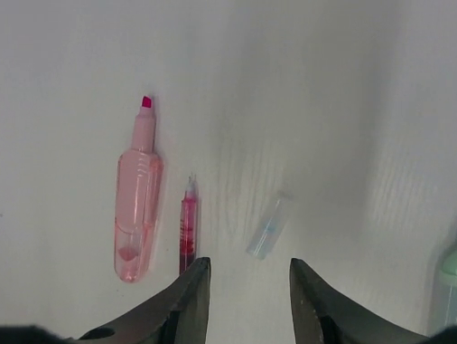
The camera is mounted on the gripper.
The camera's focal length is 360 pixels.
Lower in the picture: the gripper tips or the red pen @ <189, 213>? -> The gripper tips.
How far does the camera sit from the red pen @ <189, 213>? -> ~21.4 centimetres.
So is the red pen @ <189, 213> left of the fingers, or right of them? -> Left.
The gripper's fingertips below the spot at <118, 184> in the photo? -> Yes.
